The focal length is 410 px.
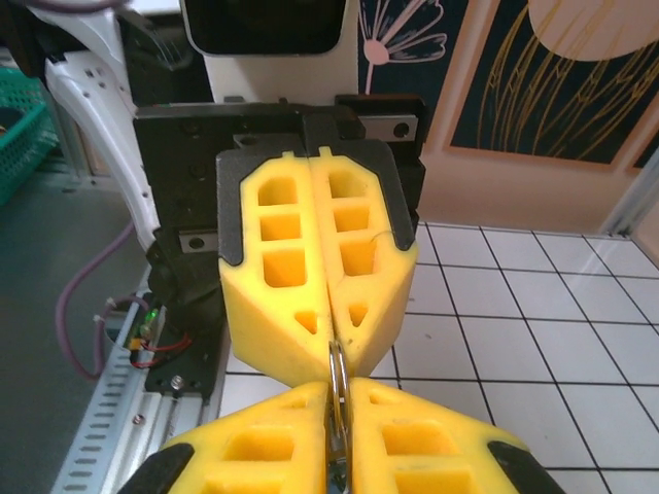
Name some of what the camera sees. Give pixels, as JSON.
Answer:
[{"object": "thin silvery metal keyring", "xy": [337, 377]}]

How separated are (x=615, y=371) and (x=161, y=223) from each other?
59.5cm

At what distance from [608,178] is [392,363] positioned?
23.07 inches

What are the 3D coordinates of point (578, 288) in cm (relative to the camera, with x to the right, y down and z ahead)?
(39.1, 5.9, 63.4)

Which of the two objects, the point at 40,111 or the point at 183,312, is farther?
the point at 40,111

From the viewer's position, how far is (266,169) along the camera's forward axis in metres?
0.11

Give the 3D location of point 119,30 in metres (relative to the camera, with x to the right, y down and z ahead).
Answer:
(-0.135, -0.143, 0.260)

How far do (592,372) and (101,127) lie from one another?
2.072ft

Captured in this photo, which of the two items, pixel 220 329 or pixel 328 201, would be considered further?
pixel 220 329

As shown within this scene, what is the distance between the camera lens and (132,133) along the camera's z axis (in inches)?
15.53

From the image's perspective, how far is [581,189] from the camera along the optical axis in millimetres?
767

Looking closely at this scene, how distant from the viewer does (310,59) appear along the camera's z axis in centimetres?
13.1

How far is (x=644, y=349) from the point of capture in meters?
0.56

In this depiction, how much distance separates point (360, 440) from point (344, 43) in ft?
0.38

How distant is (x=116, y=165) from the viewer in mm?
390

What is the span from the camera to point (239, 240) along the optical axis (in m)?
0.10

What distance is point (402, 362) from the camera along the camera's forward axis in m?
0.49

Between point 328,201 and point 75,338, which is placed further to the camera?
point 75,338
